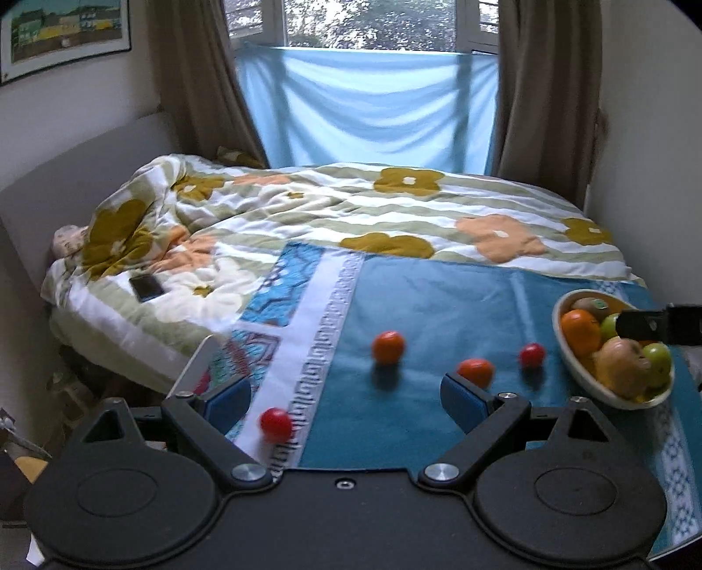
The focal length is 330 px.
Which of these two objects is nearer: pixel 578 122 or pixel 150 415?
pixel 150 415

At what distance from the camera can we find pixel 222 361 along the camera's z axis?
344 mm

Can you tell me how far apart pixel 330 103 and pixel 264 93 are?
36.0 cm

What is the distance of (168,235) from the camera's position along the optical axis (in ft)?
2.974

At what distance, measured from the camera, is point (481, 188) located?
3.726 feet

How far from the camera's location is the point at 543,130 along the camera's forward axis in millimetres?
1142

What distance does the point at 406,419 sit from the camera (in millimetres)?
289

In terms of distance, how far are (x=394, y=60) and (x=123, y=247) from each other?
1.410 m

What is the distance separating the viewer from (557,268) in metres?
0.775

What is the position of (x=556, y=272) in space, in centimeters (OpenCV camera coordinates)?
(58.5, -8.9, 76.5)

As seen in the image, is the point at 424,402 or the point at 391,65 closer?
the point at 424,402

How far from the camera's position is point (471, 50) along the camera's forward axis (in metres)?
1.126

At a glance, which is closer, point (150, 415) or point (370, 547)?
point (370, 547)

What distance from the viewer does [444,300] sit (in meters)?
0.414

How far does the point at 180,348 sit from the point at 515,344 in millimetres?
617

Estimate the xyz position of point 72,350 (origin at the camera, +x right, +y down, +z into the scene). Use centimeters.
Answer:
(-100.9, 17.2, 88.7)

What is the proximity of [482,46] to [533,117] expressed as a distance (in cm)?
43.5
